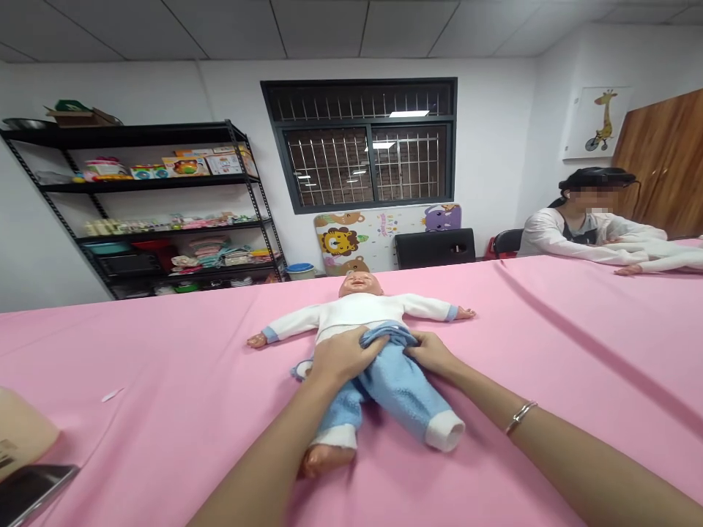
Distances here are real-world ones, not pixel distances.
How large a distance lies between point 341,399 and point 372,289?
30.8 cm

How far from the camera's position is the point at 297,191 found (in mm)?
2271

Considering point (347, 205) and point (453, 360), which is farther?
point (347, 205)

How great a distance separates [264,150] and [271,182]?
34.2cm

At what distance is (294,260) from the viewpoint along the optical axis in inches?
100.52

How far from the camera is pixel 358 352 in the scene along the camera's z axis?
0.32 m

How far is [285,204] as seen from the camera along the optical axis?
233.2 cm

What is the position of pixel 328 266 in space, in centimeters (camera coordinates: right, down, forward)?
(-23.5, 4.3, 255.6)

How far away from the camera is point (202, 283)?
2.61 metres

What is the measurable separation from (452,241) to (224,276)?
2442 millimetres

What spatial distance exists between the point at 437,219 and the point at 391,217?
53.2 centimetres

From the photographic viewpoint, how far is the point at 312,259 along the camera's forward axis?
2.51 meters

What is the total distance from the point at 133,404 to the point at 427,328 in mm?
524

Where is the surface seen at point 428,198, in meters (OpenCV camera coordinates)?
(0.857, -0.955, 2.509)

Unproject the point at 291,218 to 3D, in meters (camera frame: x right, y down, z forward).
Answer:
(-0.577, -0.581, 2.342)

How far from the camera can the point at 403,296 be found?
0.53 metres

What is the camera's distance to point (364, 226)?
2329 millimetres

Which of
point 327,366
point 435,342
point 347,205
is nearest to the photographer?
point 327,366

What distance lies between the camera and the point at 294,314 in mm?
530

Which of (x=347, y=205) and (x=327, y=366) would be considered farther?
(x=347, y=205)

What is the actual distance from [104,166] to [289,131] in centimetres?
152.1

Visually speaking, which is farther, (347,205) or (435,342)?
(347,205)

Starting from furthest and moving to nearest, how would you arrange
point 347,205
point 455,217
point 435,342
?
point 455,217, point 347,205, point 435,342
